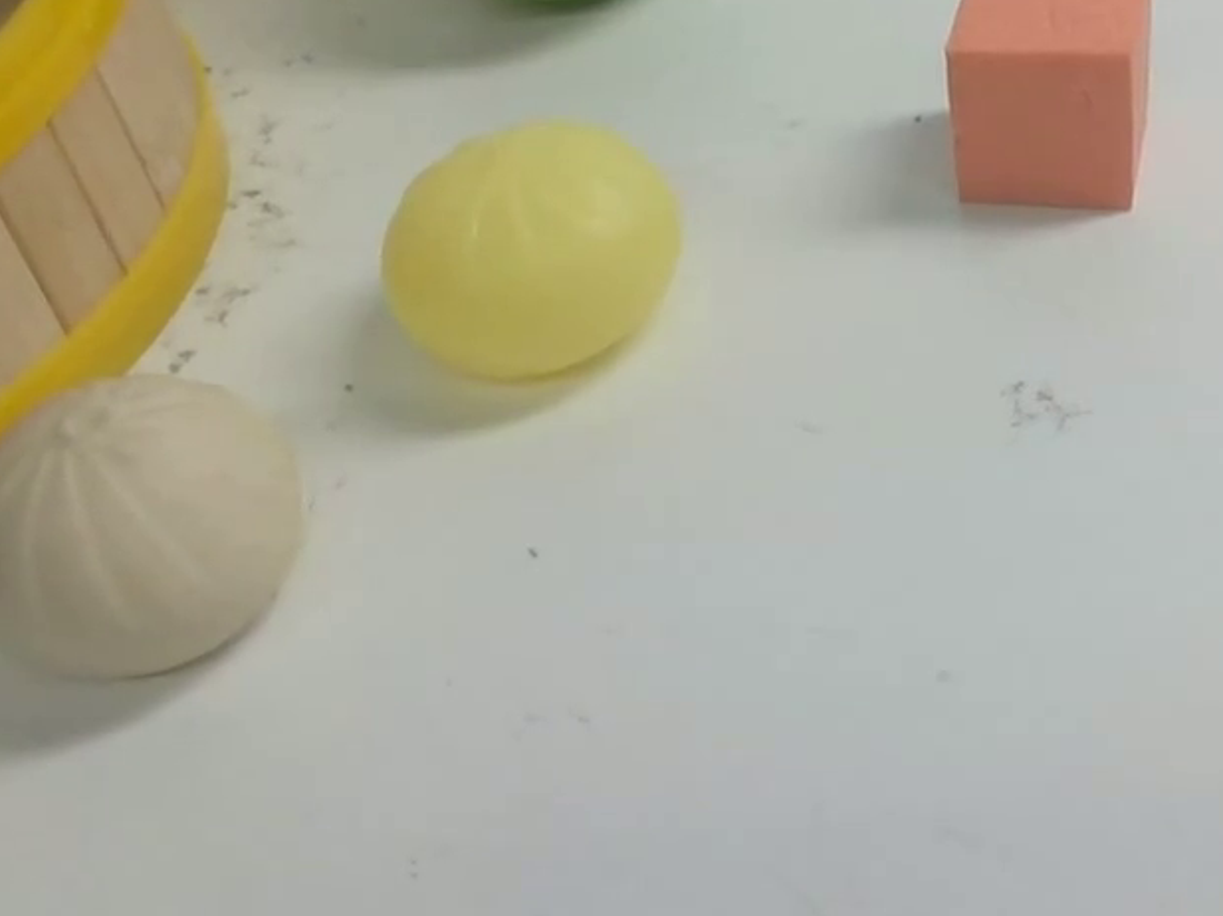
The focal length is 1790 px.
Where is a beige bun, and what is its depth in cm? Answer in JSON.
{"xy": [127, 522], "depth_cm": 27.1}
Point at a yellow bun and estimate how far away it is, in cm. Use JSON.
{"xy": [532, 244], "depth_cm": 30.5}
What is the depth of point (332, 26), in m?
0.434
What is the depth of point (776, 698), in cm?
26.8
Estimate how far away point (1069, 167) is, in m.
0.333
